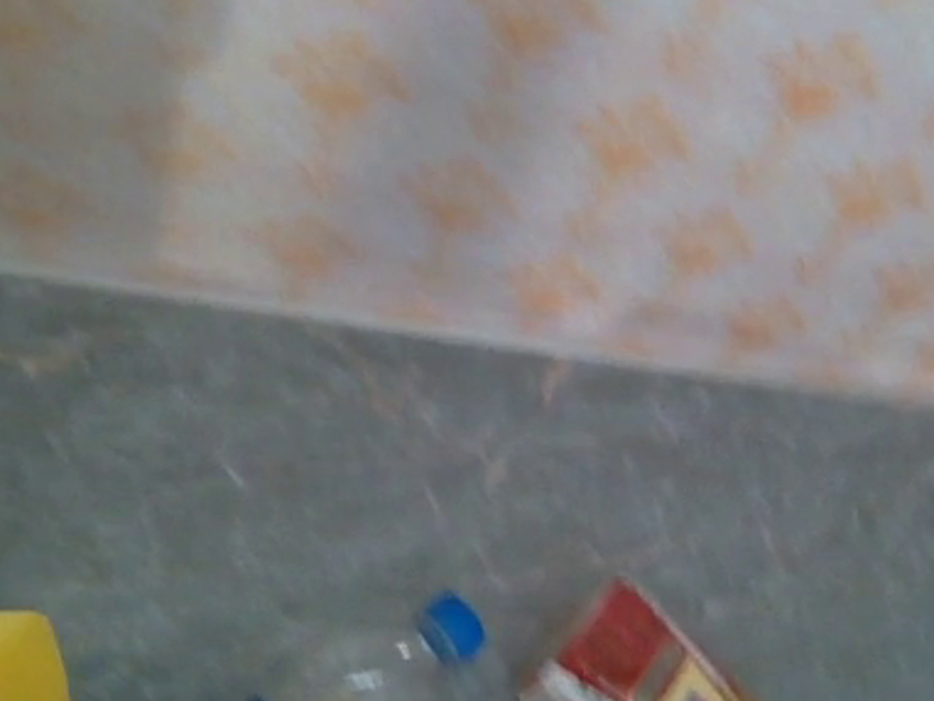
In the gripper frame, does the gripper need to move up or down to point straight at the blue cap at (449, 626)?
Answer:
Down
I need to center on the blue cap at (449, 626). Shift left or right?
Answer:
Left
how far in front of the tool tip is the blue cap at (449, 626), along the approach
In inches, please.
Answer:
10.0 inches
